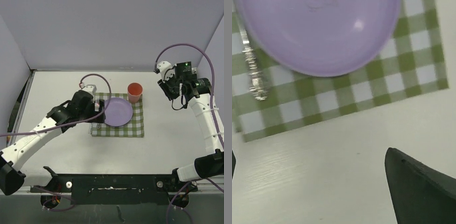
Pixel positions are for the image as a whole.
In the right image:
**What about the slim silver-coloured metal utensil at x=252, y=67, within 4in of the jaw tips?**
Nope.

